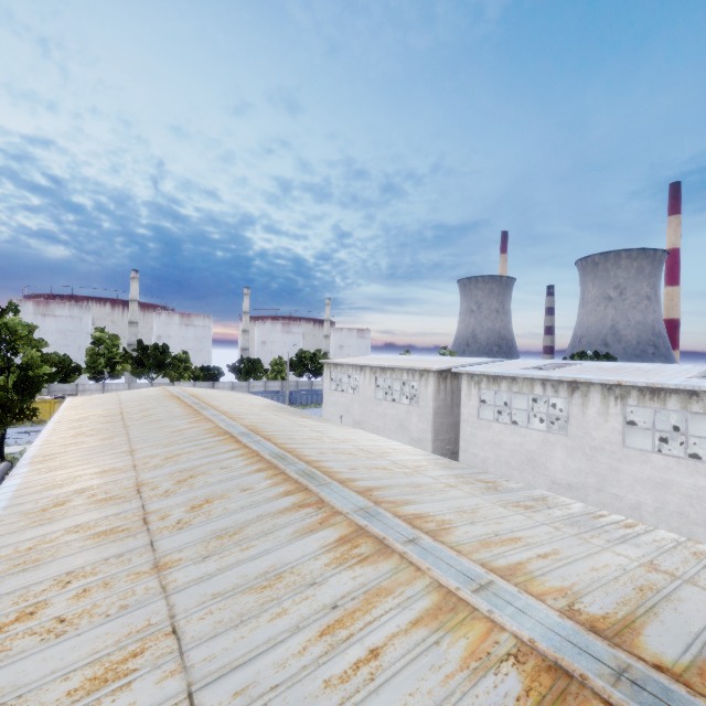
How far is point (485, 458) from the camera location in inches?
900

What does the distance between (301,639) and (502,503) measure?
6.26 metres

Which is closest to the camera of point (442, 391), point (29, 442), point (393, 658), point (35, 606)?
point (393, 658)

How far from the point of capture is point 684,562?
259 inches

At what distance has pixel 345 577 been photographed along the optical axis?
5148 millimetres

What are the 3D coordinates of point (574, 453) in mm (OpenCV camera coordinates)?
(11650, 5317, 18594)

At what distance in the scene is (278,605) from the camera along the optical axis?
15.4ft

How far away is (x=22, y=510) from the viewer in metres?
7.99

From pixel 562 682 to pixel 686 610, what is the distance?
292 centimetres

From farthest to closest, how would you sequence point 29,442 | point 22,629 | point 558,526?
1. point 29,442
2. point 558,526
3. point 22,629

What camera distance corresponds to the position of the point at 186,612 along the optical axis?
467 centimetres

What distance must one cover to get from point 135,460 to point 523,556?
35.5 feet

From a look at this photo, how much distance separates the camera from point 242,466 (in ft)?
32.4

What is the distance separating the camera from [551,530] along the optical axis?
7309 millimetres

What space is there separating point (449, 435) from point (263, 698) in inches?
1025

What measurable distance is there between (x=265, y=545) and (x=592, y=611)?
15.9 feet

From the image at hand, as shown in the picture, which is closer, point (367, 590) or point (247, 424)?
point (367, 590)

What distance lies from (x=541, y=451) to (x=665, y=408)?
6.24 m

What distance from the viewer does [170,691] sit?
364 centimetres

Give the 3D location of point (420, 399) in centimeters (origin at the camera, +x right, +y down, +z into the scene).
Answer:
(533, 368, 2772)

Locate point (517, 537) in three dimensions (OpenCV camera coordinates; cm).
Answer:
(311, 349, 666)

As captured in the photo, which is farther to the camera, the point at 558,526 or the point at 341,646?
the point at 558,526

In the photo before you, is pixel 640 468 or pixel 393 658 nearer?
pixel 393 658
